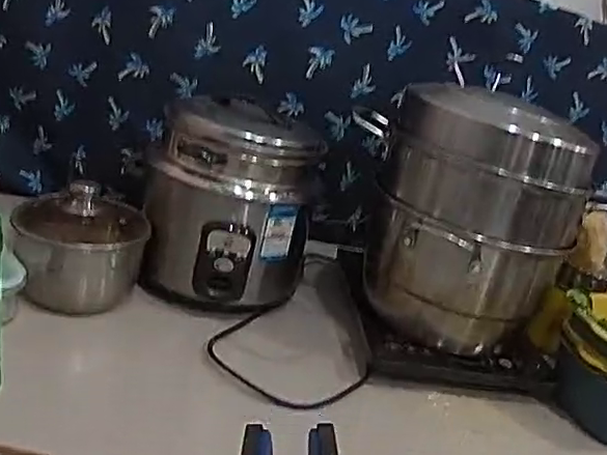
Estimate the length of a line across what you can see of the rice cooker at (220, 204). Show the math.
True size ≈ 22.1 cm
Edge pixels: (144, 193), (307, 218)
Size in pixels = √((307 − 144)² + (218 − 193)²) = 165 px
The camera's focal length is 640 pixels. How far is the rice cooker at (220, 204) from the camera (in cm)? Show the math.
Depth = focal length × true size ÷ size in pixels = 640 × 22.1 ÷ 165 = 85.7 cm
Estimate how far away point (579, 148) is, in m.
0.72
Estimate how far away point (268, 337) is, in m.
0.85
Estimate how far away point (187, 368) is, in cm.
74.6
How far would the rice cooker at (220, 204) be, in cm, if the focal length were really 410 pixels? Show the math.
Depth = focal length × true size ÷ size in pixels = 410 × 22.1 ÷ 165 = 54.9 cm
